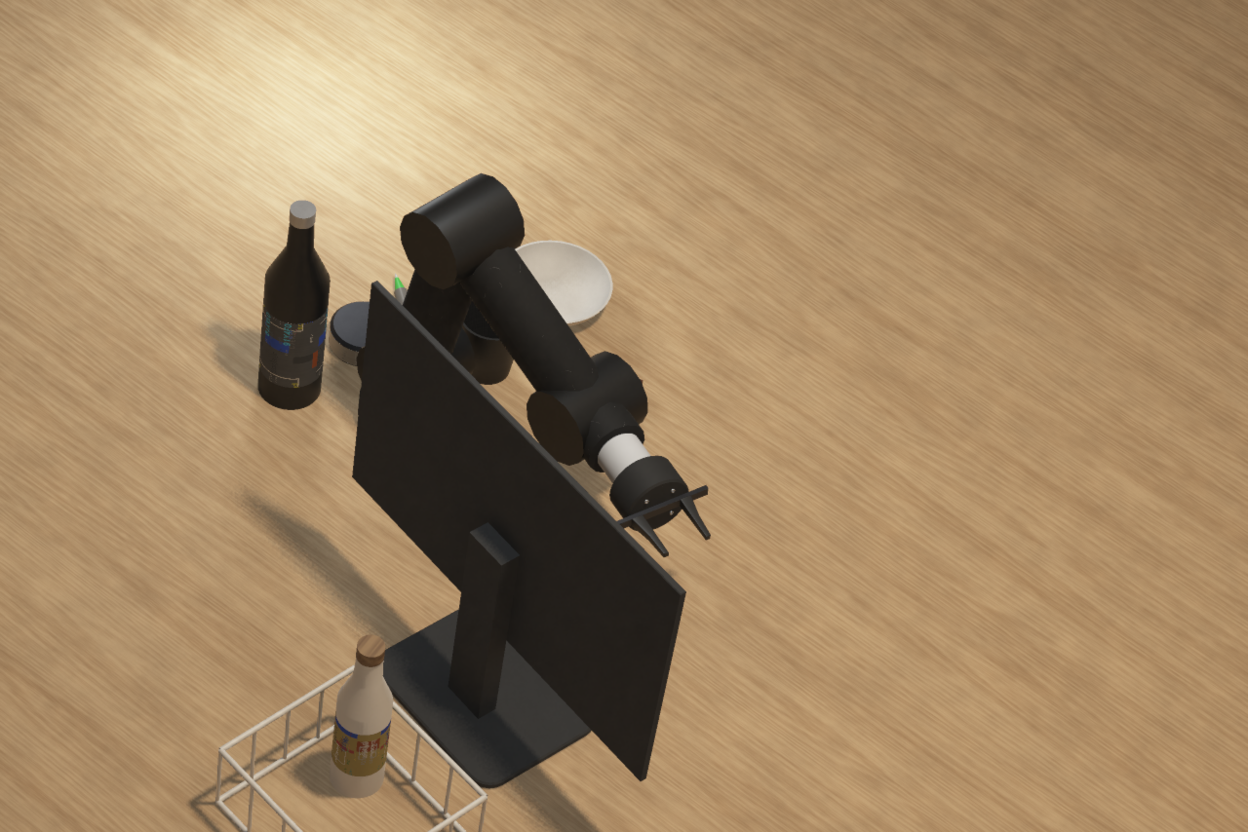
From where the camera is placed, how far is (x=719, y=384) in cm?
427.6

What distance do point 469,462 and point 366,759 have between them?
0.344 metres

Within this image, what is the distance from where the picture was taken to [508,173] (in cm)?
447.9

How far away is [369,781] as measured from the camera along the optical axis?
12.394 ft

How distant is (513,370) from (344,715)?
68.5 centimetres

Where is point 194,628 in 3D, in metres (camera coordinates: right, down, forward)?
(-0.484, 0.240, 3.923)

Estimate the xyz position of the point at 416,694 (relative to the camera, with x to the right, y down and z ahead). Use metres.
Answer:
(-0.232, 0.311, 3.888)

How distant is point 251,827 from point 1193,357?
1409 millimetres

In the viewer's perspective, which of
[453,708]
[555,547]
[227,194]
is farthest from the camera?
[227,194]

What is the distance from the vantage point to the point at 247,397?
4.167m

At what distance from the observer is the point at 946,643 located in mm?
4044

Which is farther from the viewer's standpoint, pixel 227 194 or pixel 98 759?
pixel 227 194

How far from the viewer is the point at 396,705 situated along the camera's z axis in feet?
12.339

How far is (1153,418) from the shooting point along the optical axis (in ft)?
14.200

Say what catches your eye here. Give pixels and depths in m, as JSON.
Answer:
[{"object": "bottle", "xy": [294, 318], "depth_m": 4.043}]

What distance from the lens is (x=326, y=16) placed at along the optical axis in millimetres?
4638

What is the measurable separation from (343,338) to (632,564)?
81.1 cm

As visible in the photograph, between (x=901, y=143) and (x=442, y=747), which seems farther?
(x=901, y=143)
